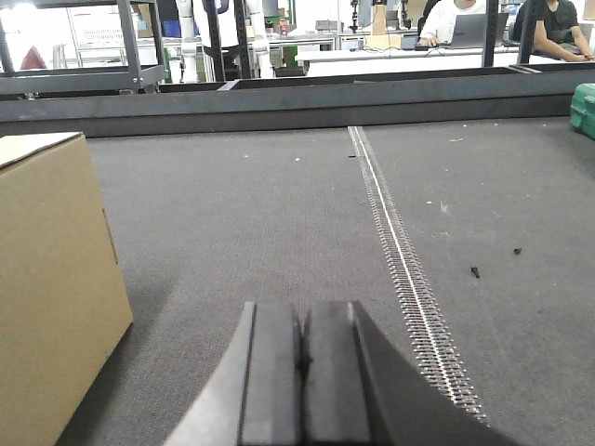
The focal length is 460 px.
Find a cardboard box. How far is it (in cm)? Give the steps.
Location: (65, 308)
Endpoints: (66, 134), (66, 425)
Span in pixels = 425 - 134 = 291 px
Actual span ≈ 17.2 cm
Distance = focal length × actual span / span in pixels = 460 × 17.2 / 291 = 27.2 cm
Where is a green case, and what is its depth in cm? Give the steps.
Location: (583, 99)
Endpoints: (582, 84), (582, 131)
Span in pixels = 131 - 84 = 47 px
Actual span ≈ 8.4 cm
Distance = focal length × actual span / span in pixels = 460 × 8.4 / 47 = 82.2 cm
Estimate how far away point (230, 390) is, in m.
0.082
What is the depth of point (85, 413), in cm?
27.7
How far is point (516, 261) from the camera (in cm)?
41.3
